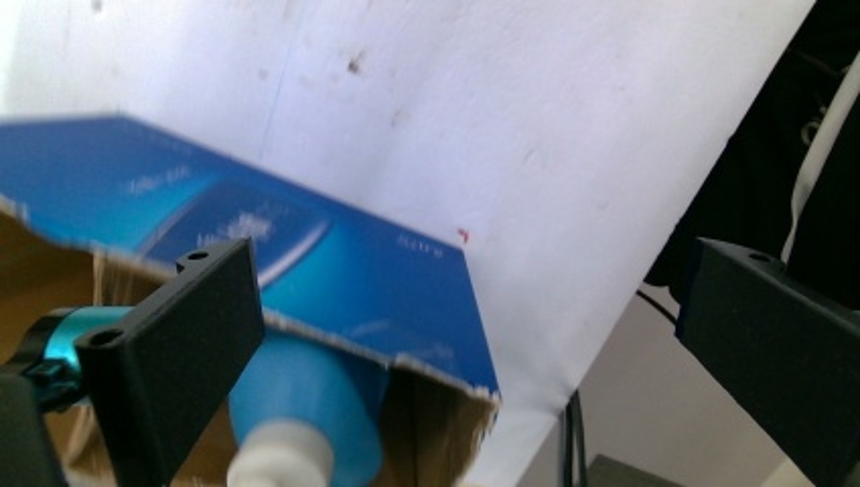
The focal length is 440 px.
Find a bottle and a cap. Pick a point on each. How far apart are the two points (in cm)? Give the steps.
Bottle: pixel (305, 402), depth: about 15.9 cm
Cap: pixel (278, 461), depth: about 13.9 cm
Difference across the image: about 1.2 cm
Depth difference = 15.9 - 13.9 = 2.0 cm
Total distance = sqrt(difference across the image^2 + depth difference^2) = sqrt(1.2^2 + 2.0^2) = 2.3 cm
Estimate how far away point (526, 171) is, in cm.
30.9
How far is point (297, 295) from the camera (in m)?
0.171
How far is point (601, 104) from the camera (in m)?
0.295
